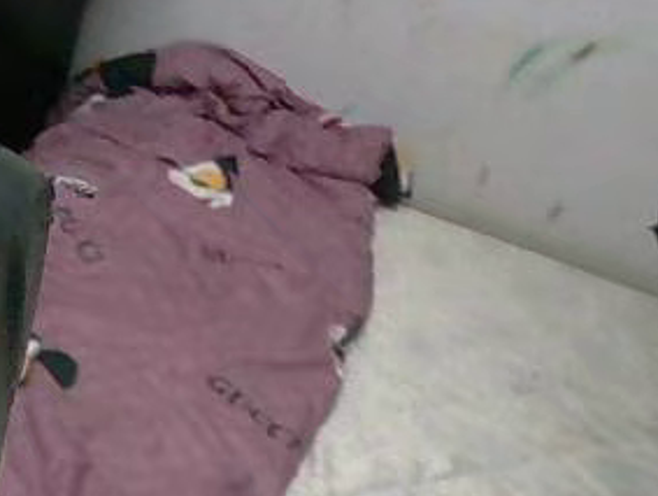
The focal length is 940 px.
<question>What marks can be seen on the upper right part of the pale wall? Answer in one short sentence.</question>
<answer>The wall has greenish smudges on it.</answer>
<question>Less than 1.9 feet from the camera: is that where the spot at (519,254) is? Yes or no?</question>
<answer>No.</answer>
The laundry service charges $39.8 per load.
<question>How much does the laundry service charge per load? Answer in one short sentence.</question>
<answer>The laundry service charges $39.8 per load.</answer>
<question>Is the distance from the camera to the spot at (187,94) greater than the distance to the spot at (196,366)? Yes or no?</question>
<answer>Yes.</answer>
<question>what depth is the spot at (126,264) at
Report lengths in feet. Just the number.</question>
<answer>3.1</answer>
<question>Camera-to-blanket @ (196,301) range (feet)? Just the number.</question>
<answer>3.0</answer>
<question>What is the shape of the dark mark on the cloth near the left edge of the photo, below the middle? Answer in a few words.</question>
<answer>A rounded, petal-like shape</answer>
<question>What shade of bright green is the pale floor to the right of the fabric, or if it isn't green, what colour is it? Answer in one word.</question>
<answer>Grey</answer>
